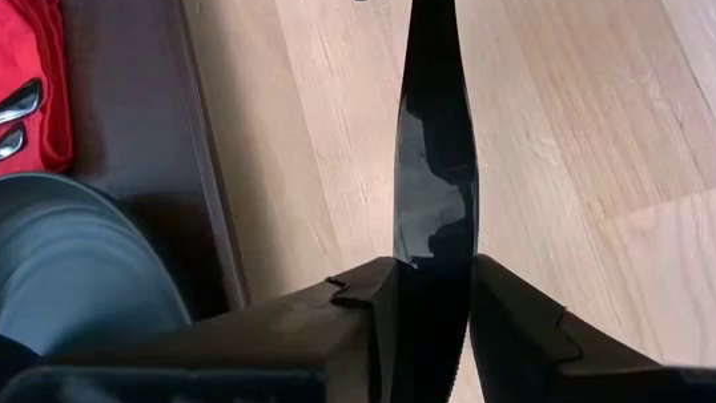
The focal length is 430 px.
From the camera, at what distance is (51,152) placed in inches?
9.50

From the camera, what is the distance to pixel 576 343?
63 millimetres

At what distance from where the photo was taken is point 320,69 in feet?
0.64

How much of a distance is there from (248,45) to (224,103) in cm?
3.0

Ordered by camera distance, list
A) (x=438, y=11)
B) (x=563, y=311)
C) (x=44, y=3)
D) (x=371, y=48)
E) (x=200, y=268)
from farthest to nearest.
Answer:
(x=44, y=3), (x=200, y=268), (x=371, y=48), (x=438, y=11), (x=563, y=311)

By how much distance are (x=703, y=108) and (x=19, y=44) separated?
0.34 metres

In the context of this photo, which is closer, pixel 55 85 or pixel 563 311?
pixel 563 311

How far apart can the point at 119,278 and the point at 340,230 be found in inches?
4.57

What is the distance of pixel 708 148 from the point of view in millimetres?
132

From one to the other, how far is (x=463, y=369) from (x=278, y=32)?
6.62 inches

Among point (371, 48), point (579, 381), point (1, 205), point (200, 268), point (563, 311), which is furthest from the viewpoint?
point (1, 205)

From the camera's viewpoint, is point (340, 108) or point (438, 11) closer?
point (438, 11)

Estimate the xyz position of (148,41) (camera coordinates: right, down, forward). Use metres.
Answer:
(-0.113, -0.087, 0.237)

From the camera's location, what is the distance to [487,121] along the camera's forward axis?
0.16 m

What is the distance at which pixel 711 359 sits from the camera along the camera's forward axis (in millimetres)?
126

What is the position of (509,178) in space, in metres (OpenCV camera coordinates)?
(0.056, -0.008, 0.156)

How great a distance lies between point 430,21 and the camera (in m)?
0.10

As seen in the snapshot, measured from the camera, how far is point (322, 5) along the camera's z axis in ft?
0.65

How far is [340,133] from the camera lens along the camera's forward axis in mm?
187

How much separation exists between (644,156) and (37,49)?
0.31 meters

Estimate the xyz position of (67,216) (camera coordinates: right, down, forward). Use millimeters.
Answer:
(-145, 7, 220)

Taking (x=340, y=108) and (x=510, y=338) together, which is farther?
(x=340, y=108)

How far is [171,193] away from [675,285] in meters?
0.22
